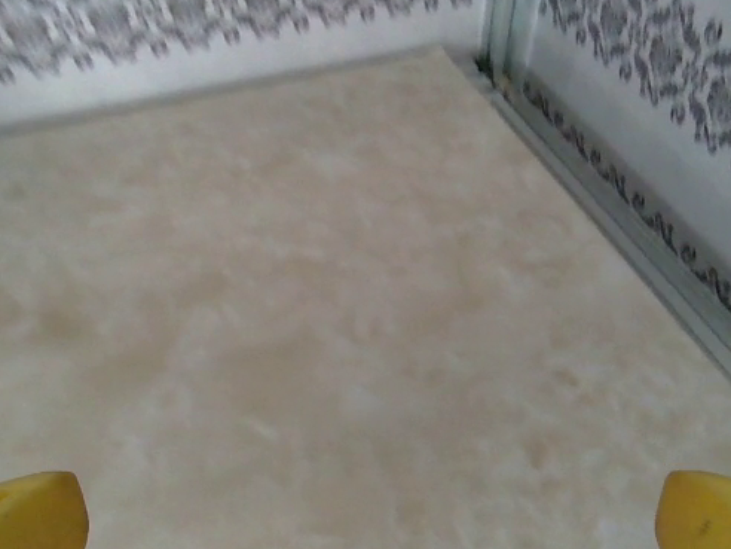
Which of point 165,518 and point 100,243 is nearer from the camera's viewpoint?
point 165,518

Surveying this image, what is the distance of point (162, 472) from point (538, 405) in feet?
0.620

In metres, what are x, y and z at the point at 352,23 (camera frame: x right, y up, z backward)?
(-0.011, 0.221, -0.515)

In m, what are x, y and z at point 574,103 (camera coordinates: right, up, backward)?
(0.180, 0.147, -0.501)

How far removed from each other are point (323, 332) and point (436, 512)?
0.117 metres

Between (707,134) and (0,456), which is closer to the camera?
(0,456)

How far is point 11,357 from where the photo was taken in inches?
12.79

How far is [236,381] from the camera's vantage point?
1.021 ft

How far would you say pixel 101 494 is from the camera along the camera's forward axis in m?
0.271

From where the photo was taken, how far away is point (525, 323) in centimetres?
33.4

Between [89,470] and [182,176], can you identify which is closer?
[89,470]

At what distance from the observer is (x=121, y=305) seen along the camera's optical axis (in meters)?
0.348

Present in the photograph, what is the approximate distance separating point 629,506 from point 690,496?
0.205 metres

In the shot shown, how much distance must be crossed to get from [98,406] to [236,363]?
73 mm

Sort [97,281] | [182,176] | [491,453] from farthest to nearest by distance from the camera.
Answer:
[182,176] > [97,281] > [491,453]

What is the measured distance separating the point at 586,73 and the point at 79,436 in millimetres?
448

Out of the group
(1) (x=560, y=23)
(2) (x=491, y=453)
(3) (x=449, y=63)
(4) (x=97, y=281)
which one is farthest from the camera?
(3) (x=449, y=63)

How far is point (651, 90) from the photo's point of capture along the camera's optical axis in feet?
1.344

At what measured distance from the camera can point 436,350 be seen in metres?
0.323

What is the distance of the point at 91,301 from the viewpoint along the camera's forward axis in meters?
0.351

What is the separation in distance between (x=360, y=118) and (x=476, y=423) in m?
0.280

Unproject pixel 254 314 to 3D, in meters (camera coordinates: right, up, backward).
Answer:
(-0.065, -0.023, -0.342)

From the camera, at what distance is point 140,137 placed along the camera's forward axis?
465 mm
